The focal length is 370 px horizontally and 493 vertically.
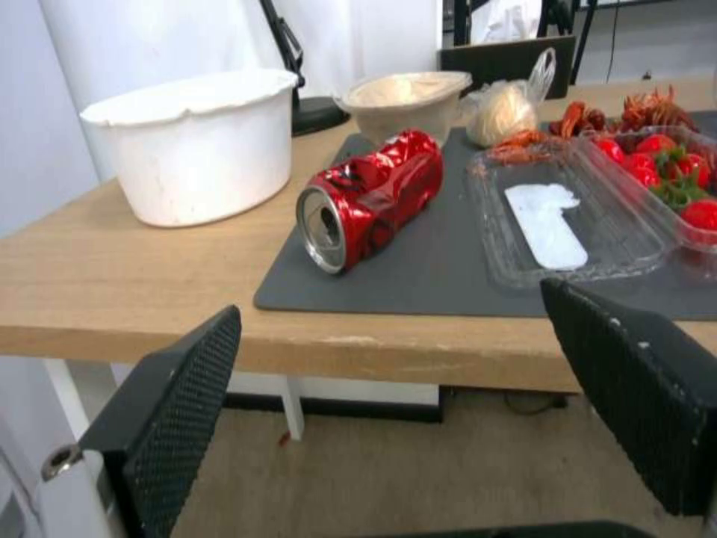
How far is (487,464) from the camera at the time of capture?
101.7 centimetres

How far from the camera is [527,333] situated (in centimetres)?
22.3

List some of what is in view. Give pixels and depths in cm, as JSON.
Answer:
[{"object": "crushed red soda can", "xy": [370, 198], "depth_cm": 28.3}]

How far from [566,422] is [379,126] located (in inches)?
40.61

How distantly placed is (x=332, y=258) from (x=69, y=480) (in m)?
0.229

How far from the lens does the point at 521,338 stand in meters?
0.222

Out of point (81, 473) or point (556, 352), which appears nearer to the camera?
point (81, 473)

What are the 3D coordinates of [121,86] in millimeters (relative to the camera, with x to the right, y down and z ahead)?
(-582, -343, 878)

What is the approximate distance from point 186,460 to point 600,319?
102 mm

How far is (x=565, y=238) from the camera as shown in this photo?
10.99 inches

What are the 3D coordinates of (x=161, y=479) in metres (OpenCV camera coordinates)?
(-0.041, 0.032, 0.074)

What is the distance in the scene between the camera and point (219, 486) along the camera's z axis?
105.9 centimetres

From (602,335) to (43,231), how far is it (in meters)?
0.564

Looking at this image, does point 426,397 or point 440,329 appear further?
point 426,397

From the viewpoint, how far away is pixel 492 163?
1.320 ft

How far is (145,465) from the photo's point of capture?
0.226 ft

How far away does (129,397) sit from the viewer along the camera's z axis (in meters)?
0.077

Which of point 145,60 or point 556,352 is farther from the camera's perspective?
point 145,60
